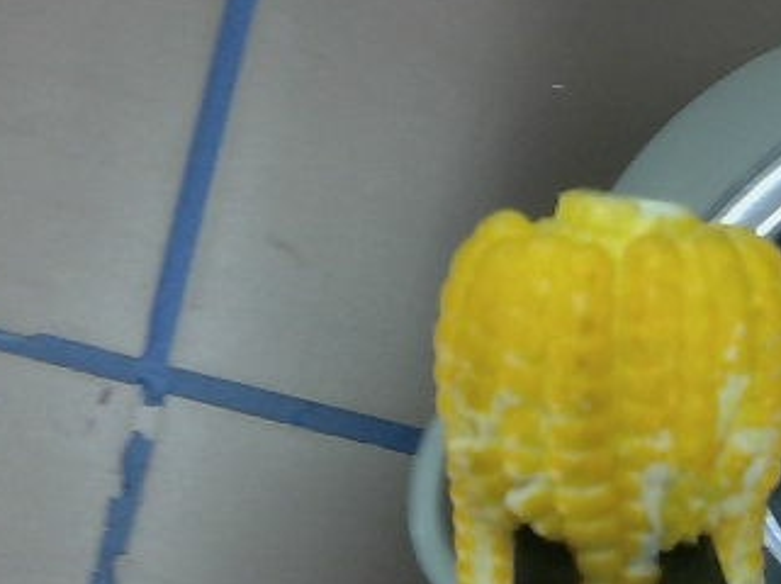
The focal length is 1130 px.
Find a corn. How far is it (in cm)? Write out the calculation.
Location: (619, 337)
Edges: (449, 455), (763, 505)
Size in the image = √((763 - 449)² + (505 - 455)²) = 318 px
Actual size ≈ 4.0 cm
Distance = focal length · actual size / size in the image = 1130 · 4.0 / 318 = 14.2 cm
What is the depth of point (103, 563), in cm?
40.0
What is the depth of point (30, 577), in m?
0.401
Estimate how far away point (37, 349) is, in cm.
39.1
